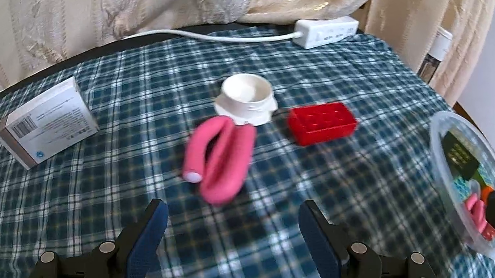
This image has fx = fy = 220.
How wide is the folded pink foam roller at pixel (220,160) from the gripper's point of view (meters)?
0.049
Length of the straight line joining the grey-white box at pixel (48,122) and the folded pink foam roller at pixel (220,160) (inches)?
6.3
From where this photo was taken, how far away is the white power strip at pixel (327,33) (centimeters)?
33.0
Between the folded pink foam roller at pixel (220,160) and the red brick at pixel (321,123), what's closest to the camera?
folded pink foam roller
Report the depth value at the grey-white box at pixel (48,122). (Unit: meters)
0.149
